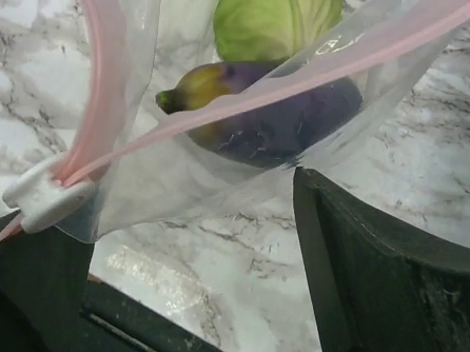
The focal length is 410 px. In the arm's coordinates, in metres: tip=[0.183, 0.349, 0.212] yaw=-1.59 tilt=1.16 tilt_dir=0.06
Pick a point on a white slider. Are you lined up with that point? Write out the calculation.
White slider: pixel (49, 196)
Going straight down, the gripper lands at: (253, 217)
Offset right in the image ≈ -0.025 m
Offset up in the image ≈ -0.010 m (measured parallel to the ground, though from here the point appears above the landing spot)
Image right, in the arm's axes = (cos(yaw), sin(yaw)) = (cos(-1.59), sin(-1.59)) = (-0.019, -1.000)
Image up, in the arm's axes = (-sin(yaw), cos(yaw)) = (1.000, -0.019)
Move = offset right × image right + offset up × image up = -0.025 × (-0.019, -1.000) + (-0.010) × (1.000, -0.019) = (-0.010, 0.025) m
Target = tip + move = (0.183, 0.349) + (-0.010, 0.025) = (0.173, 0.374) m
Distance to move = √((-0.010)² + 0.025²) = 0.027 m
Lined up (within 0.02 m)? 0.027 ≥ 0.02, so no
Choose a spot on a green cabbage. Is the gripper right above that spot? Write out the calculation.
Green cabbage: pixel (278, 8)
Going straight down, the gripper lands at: (253, 217)
Offset right in the image ≈ 0.031 m
Offset up in the image ≈ 0.134 m
Image right, in the arm's axes = (cos(yaw), sin(yaw)) = (cos(-1.59), sin(-1.59)) = (-0.019, -1.000)
Image up, in the arm's axes = (-sin(yaw), cos(yaw)) = (1.000, -0.019)
Move = offset right × image right + offset up × image up = 0.031 × (-0.019, -1.000) + 0.134 × (1.000, -0.019) = (0.133, -0.034) m
Target = tip + move = (0.183, 0.349) + (0.133, -0.034) = (0.316, 0.315) m
Distance to move = √(0.133² + (-0.034)²) = 0.137 m
Lined up (within 0.02 m)? 0.137 ≥ 0.02, so no
